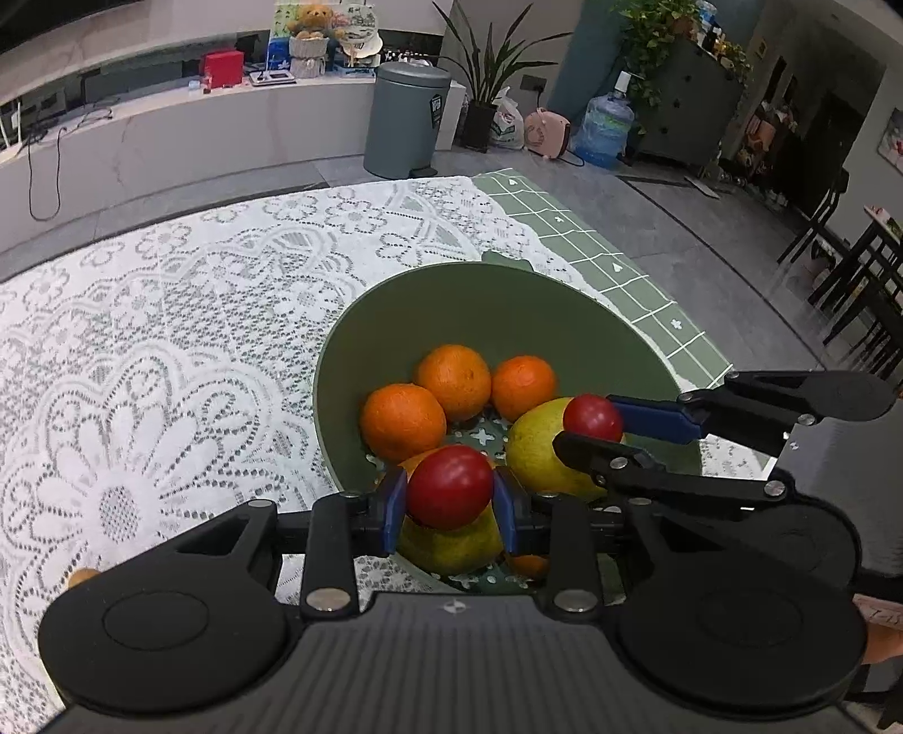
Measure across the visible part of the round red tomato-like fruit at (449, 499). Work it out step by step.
Physical size ≈ 3.0 cm
Endpoints: (449, 446), (449, 530)
Apparent size = 530 − 446 = 84 px
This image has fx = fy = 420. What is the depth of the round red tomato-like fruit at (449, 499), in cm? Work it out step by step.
Distance = focal length × physical size / apparent size = 420 × 3.0 / 84 = 15.0 cm
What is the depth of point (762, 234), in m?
2.363
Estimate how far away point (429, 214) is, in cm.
42.8
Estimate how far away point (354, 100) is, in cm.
121.1
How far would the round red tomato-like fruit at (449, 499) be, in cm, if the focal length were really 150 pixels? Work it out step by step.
Distance = focal length × physical size / apparent size = 150 × 3.0 / 84 = 5.4 cm
